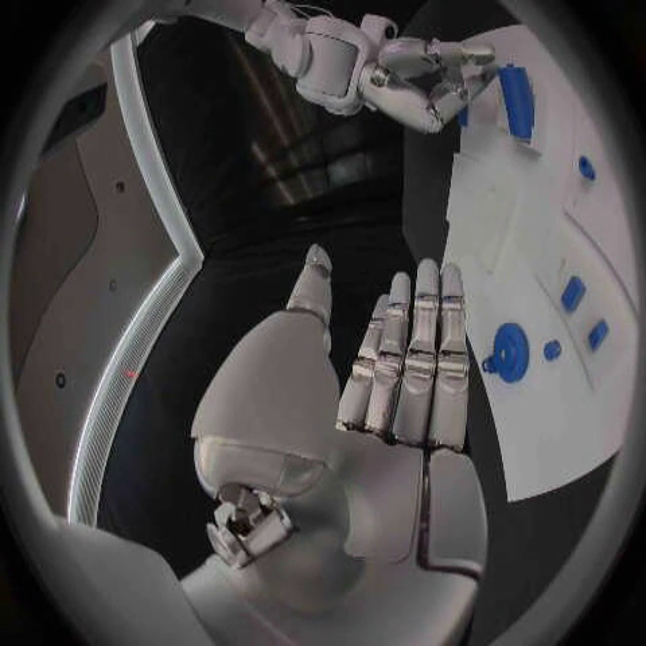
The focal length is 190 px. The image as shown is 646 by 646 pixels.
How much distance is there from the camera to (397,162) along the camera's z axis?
87.2 centimetres

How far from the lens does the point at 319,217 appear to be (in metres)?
1.246

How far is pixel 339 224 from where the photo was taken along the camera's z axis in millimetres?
1213

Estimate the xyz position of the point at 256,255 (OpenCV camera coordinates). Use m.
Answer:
(-0.541, -0.435, 1.346)

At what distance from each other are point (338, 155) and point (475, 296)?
106.9cm

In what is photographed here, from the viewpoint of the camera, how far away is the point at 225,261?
146.9 cm

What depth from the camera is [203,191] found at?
47.32 inches

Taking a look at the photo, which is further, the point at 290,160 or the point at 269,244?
the point at 269,244

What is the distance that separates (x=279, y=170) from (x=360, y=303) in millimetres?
918

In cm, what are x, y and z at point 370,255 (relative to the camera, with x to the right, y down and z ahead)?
(26.6, -32.1, 101.5)

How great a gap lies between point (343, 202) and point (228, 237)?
108.0 cm

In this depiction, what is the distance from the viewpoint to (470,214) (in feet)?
0.711

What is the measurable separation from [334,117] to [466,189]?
95.2 centimetres

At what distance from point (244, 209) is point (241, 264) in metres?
0.365

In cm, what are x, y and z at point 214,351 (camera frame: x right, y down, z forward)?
(-63.6, 13.0, 93.9)

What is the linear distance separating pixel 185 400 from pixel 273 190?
1238 millimetres

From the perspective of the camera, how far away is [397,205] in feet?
3.486

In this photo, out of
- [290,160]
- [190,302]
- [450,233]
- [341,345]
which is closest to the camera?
[450,233]

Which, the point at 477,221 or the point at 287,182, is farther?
the point at 287,182

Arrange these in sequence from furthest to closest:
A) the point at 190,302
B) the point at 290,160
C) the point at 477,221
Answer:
the point at 190,302, the point at 290,160, the point at 477,221

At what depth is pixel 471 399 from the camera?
25.6cm

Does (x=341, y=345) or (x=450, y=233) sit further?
(x=341, y=345)

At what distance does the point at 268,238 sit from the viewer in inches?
55.51
